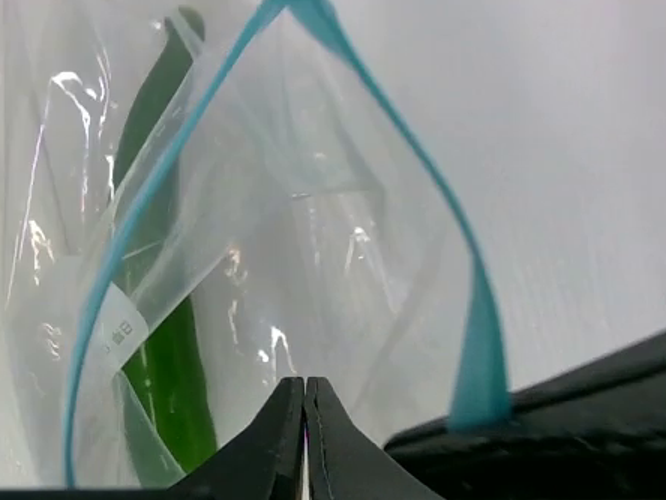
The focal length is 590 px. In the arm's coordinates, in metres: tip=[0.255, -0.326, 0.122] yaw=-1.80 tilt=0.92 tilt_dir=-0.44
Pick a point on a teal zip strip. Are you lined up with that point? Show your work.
Teal zip strip: at (308, 2)
Going straight down, the gripper lands at: (243, 369)
Gap right in the image ~ 0.025 m
Gap up in the image ~ 0.154 m
Image right, in the arm's axes = (cos(yaw), sin(yaw)) = (cos(-1.80), sin(-1.80)) = (-0.227, -0.974)
Image up, in the arm's axes = (-sin(yaw), cos(yaw)) = (0.974, -0.227)
Move = gap right * image right + gap up * image up = 0.025 * (-0.227, -0.974) + 0.154 * (0.974, -0.227) = (0.144, -0.059) m
Goal = tip + move = (0.255, -0.326) + (0.144, -0.059) = (0.399, -0.385) m
Length of the move = sqrt(0.144**2 + (-0.059)**2) = 0.156 m
Lined up (within 0.02 m)? 0.156 >= 0.02, so no
